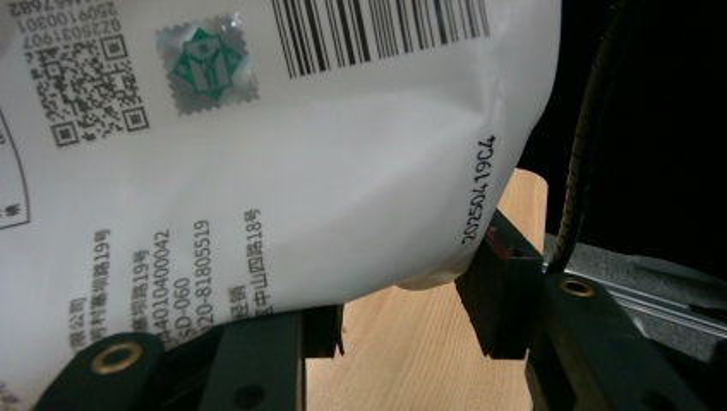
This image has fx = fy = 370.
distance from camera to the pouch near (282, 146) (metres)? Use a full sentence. The pouch near (282, 146) has a depth from the camera of 0.065 metres.
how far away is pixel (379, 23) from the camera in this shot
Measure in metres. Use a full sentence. In this image, the depth of pixel (379, 23) is roughly 0.060 metres.
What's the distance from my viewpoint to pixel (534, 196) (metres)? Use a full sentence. Pixel (534, 196) sits 0.345 metres from the camera.
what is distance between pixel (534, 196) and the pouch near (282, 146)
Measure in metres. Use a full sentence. Measured point to point, pixel (534, 196) and the pouch near (282, 146) are 0.330 metres apart.
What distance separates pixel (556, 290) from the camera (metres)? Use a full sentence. In this image, the depth of pixel (556, 290) is roughly 0.070 metres.
